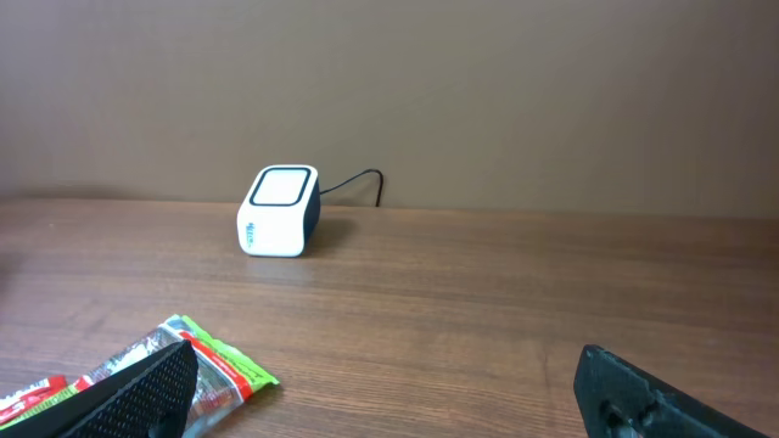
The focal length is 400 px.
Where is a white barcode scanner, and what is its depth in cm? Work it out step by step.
Position in the image: (280, 208)
Opposite edges: (239, 210), (319, 210)
Apparent size = 319 - 239 = 80 px
Real size ≈ 10.3 cm
Distance = focal length · real size / apparent size = 400 · 10.3 / 80 = 51.5 cm
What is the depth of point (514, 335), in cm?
36.6
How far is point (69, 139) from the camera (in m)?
0.700
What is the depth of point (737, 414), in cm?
28.4
